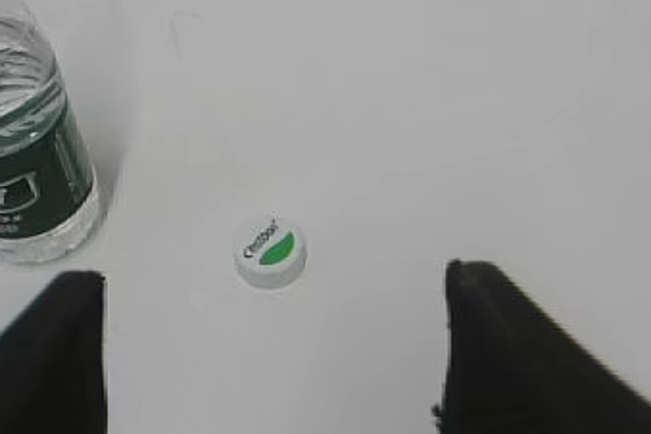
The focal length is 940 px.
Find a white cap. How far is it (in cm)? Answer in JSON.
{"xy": [269, 246], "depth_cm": 40.5}
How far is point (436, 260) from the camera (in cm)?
41.3
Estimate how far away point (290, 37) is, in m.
0.508
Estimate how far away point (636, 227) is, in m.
0.419
